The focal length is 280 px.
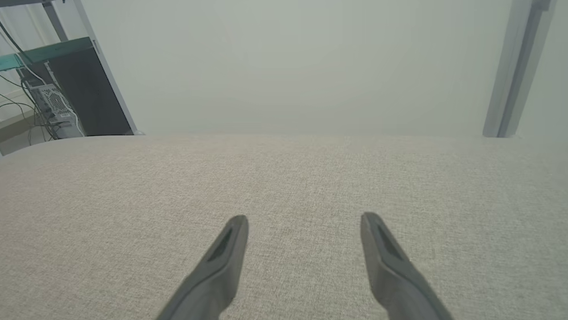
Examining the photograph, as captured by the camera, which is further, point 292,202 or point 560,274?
point 292,202

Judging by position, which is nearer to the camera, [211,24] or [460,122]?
[460,122]

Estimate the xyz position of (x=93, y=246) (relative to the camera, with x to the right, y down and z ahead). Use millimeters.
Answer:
(-156, 71, 227)

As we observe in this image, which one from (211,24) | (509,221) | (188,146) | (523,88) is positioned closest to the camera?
(509,221)

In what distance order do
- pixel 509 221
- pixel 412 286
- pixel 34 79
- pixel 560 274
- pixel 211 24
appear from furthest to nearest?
pixel 34 79 → pixel 211 24 → pixel 509 221 → pixel 560 274 → pixel 412 286

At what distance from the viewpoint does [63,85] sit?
1.149 metres

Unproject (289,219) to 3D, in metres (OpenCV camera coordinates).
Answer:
(0.004, 0.048, 0.221)

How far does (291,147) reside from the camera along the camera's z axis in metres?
0.360

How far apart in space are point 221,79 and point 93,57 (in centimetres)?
84.2

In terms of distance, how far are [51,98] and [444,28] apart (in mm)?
1377

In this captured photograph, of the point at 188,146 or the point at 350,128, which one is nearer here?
the point at 188,146

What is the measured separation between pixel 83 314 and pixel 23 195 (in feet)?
0.840

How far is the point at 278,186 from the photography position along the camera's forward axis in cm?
26.9

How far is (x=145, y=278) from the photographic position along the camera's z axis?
0.187m

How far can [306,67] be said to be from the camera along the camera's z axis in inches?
26.00

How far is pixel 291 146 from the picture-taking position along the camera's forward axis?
36.1 centimetres

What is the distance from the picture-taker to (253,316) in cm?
15.1

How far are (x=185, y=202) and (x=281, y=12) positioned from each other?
20.11 inches

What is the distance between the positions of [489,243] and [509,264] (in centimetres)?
1.8

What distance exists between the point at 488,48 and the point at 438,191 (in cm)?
45.6

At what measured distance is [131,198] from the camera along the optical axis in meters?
0.288

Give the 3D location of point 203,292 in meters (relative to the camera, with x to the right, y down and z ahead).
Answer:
(-0.021, 0.035, 0.071)

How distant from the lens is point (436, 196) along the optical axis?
22.6cm
